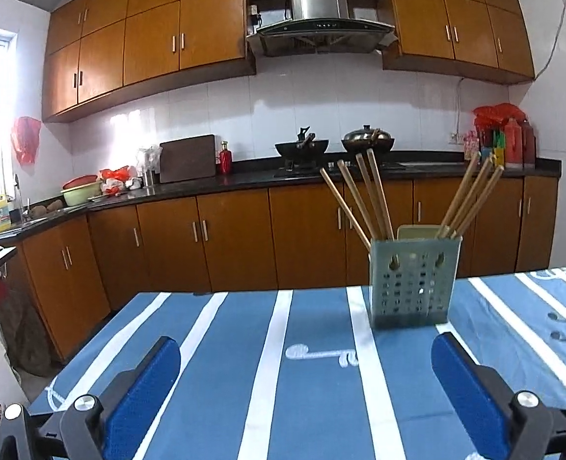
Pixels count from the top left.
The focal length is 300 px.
From the camera, how far is point [492, 425]? I need it in meters. -> About 0.05m.
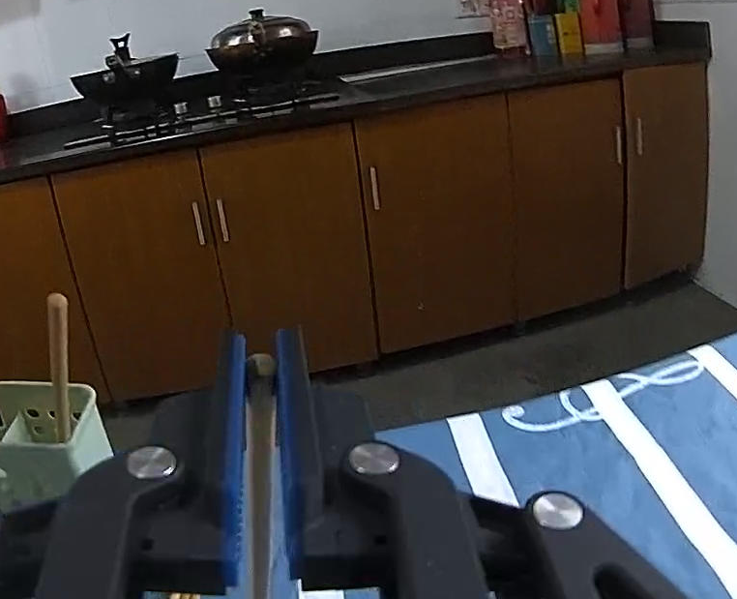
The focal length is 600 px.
From the camera, how far is point [576, 9]? I need it in meters. -> About 1.69m.
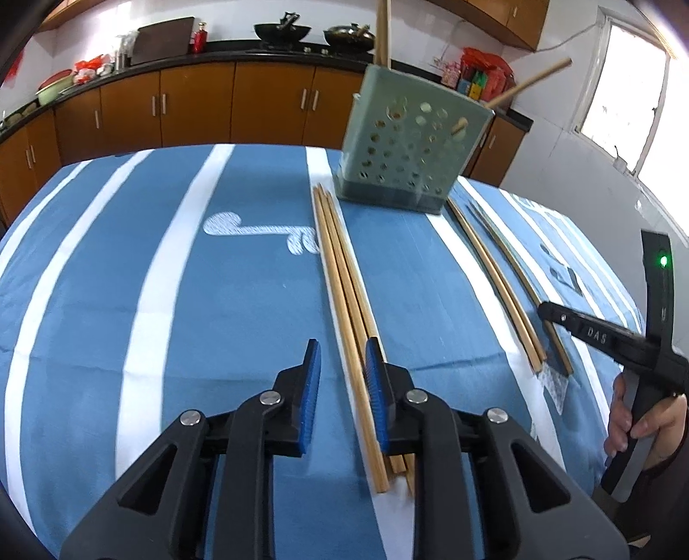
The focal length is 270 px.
From the camera, how far is point [313, 221]? I need it in meters. -> About 0.23m.
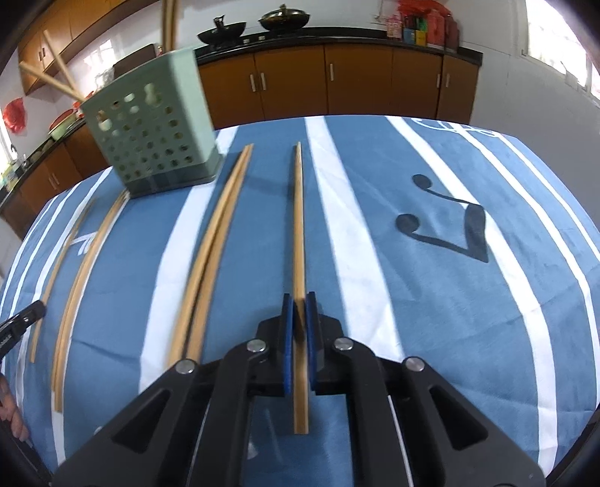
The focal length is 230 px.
From the camera, how far is point [257, 237]? I need it in meters. -> About 0.17m.
